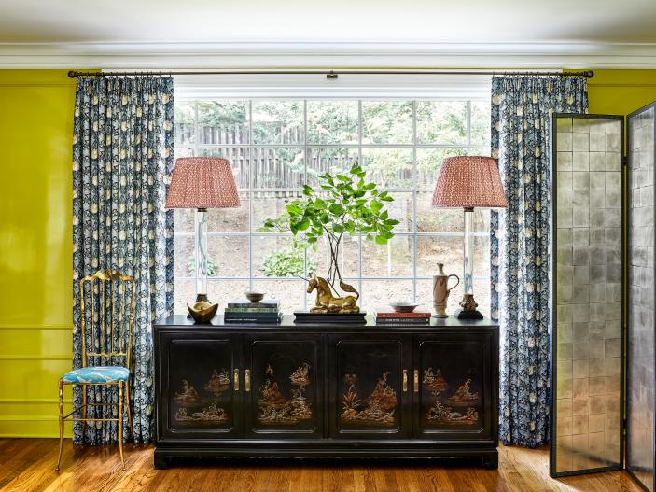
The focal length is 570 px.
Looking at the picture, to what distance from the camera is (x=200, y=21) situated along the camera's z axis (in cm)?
352

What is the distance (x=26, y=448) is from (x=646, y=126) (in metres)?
4.36

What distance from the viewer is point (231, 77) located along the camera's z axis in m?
3.98

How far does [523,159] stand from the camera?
151 inches

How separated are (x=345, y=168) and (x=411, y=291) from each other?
102 cm

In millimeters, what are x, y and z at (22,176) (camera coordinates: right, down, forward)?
(-2161, -489, 4022)

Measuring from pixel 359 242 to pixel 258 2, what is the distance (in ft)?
5.76

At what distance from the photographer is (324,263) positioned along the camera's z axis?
13.6 feet

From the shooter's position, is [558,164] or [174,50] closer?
[558,164]

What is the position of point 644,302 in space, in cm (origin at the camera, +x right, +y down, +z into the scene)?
(178, 32, 317)

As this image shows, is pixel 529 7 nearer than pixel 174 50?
Yes

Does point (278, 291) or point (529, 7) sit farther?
point (278, 291)

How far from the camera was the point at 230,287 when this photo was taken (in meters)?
4.15

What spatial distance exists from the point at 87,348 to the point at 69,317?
1.01 ft

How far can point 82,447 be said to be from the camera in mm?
3855

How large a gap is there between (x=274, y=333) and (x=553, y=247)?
1.73m

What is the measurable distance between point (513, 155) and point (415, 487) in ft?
7.29

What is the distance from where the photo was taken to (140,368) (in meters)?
3.87

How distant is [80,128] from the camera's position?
389cm

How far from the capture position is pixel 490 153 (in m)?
3.97

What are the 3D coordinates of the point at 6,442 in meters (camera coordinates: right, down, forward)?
(-2.22, 1.36, 3.93)
